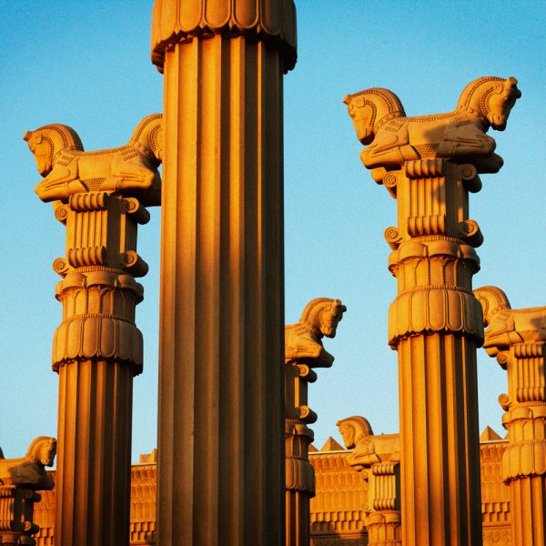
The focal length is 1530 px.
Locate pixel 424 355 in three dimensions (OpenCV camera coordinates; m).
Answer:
(2.14, 1.16, 21.58)

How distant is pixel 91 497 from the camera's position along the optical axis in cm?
2117

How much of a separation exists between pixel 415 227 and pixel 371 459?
36.3 feet

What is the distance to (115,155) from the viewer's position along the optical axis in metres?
23.0

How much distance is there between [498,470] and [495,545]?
208 cm

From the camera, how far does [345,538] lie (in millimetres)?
41969

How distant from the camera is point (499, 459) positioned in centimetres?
4122

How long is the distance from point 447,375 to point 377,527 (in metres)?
12.9

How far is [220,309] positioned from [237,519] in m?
1.86

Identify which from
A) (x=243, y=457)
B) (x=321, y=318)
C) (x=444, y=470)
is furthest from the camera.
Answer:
(x=321, y=318)

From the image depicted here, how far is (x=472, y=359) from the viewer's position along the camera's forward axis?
21.7 metres

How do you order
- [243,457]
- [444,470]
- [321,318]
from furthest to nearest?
[321,318] → [444,470] → [243,457]

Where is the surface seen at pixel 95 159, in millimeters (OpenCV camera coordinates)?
(-2676, -1704, 23016)

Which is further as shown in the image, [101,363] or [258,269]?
[101,363]

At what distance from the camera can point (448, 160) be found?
73.7ft

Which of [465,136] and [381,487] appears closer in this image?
[465,136]

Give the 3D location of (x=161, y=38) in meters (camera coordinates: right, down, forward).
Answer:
(-1.07, -2.26, 14.73)

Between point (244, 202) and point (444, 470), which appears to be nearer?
point (244, 202)

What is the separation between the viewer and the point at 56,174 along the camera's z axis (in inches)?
909

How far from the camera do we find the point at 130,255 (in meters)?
22.7

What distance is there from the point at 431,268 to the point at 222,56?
845cm

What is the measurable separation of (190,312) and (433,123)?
32.4 feet

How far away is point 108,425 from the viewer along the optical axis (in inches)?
856
